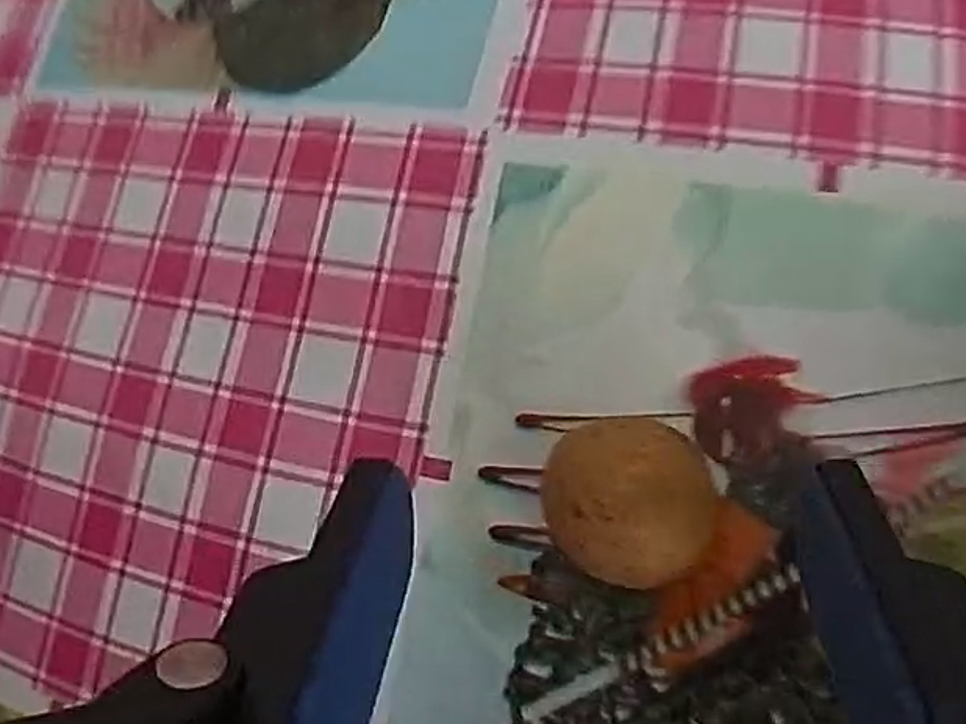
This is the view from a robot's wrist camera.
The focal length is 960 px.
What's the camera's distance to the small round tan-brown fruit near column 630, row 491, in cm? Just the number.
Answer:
12.9
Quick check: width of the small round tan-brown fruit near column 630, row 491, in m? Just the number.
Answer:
0.025
